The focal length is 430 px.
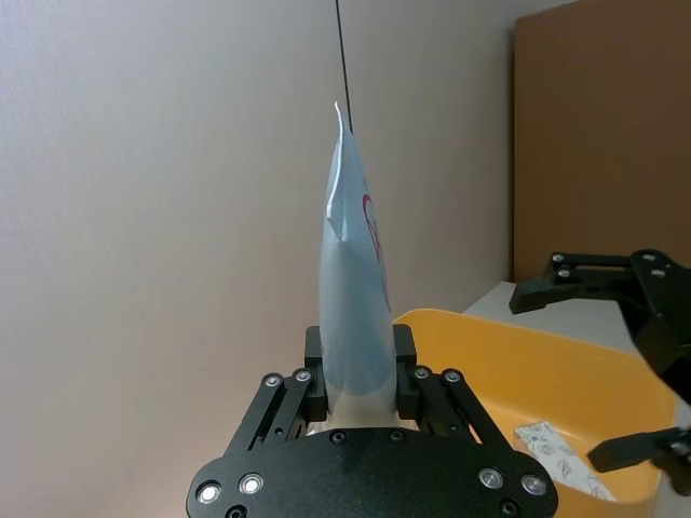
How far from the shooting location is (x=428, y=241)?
0.693m

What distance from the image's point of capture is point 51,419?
331mm

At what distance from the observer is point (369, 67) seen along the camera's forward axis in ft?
1.766

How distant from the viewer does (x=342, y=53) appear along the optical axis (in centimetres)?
50.3

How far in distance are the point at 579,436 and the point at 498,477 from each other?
459 mm

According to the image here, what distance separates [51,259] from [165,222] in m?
0.093

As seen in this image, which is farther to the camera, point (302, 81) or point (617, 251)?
point (617, 251)

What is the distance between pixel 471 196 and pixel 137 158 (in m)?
0.586

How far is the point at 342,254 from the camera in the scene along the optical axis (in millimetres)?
124

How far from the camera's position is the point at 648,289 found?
197 millimetres

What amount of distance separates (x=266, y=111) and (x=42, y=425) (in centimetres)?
34.0

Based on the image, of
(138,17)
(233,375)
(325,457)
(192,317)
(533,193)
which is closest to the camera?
(325,457)

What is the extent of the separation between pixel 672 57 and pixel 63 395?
0.878 meters

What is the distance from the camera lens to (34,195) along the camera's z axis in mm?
305

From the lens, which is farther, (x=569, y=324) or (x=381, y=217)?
(x=569, y=324)

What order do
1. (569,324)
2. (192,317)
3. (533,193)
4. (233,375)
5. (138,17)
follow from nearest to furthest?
(138,17) → (192,317) → (233,375) → (569,324) → (533,193)

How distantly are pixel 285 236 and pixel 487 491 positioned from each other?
39.9 centimetres

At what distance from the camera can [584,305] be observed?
78.3 centimetres

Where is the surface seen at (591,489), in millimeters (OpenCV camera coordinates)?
(205, 190, 349)

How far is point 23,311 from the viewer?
308 millimetres

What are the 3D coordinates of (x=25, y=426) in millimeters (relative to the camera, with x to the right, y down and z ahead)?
(-242, 126, 319)

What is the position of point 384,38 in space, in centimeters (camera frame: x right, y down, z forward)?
(5.3, -29.0, 55.0)

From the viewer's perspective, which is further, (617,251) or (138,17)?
(617,251)
